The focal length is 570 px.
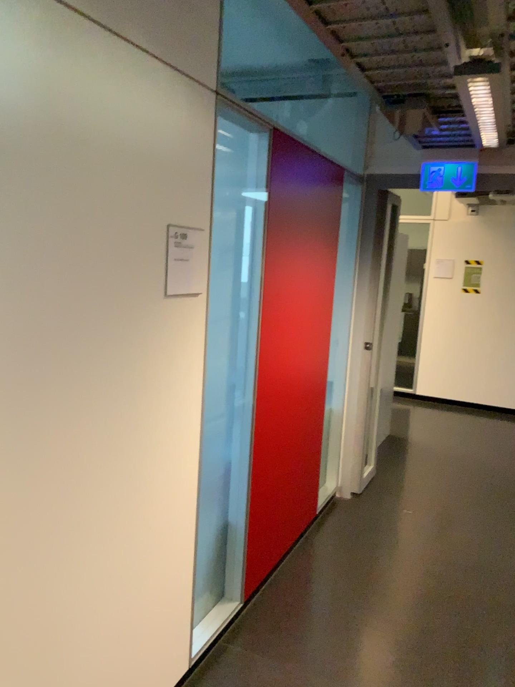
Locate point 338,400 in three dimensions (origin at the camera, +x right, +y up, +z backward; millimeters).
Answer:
(529, -415, -3725)

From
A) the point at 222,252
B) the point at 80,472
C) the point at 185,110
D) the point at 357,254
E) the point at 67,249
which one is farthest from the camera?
the point at 357,254

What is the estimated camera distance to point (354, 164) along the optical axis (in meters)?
3.69

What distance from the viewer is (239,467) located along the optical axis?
2594mm

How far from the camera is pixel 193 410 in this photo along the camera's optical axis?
1.97 meters

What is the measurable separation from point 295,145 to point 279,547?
202 cm

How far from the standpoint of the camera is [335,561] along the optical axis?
313 centimetres

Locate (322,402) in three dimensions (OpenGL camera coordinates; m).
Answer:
(0.38, -0.39, -3.33)

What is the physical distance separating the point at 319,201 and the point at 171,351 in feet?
4.60

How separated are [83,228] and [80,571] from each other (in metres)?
0.89

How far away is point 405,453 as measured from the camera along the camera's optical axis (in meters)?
4.86

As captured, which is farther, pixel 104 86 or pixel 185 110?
pixel 185 110

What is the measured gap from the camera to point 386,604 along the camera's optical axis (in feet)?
9.06

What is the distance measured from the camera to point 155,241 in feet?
5.46

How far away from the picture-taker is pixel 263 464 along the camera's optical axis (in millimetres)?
2658

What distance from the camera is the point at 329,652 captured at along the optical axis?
2.39 m

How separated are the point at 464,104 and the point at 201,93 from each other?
1207mm

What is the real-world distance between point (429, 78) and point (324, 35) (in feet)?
1.95

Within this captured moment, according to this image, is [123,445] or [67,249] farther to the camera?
[123,445]

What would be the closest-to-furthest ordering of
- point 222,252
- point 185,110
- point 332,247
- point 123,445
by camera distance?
point 123,445 → point 185,110 → point 222,252 → point 332,247

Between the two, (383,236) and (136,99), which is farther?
(383,236)

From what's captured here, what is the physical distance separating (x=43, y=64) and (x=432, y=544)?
317 cm

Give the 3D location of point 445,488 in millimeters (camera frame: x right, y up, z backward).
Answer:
(1376, -1111, -4184)
